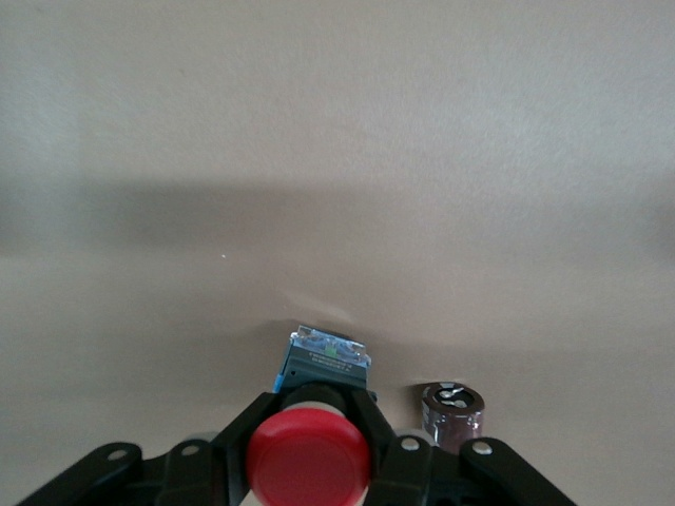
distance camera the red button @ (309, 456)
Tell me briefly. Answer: That's 119 millimetres.
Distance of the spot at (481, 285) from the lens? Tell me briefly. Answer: The camera is 201 millimetres from the spot at (481, 285).
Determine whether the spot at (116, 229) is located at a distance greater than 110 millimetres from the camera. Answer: yes
